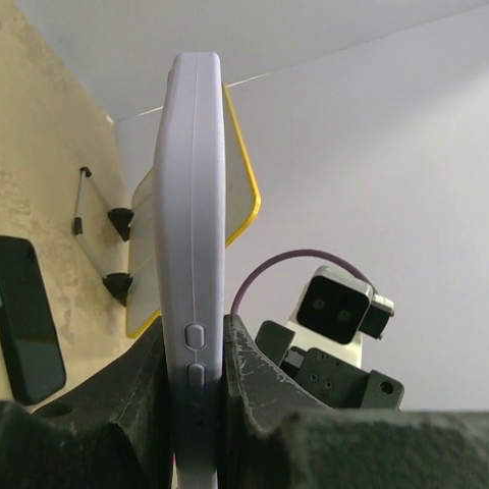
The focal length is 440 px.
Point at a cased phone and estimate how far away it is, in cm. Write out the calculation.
Pixel: (193, 234)
Endpoints: (157, 270), (223, 270)
Size in the image = 223 − 157 = 66 px
True size ≈ 1.2 cm
Depth = focal length × true size / size in the image = 440 × 1.2 / 66 = 8.0 cm
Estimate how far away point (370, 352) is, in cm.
79.4
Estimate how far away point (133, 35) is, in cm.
73.7
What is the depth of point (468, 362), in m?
0.77
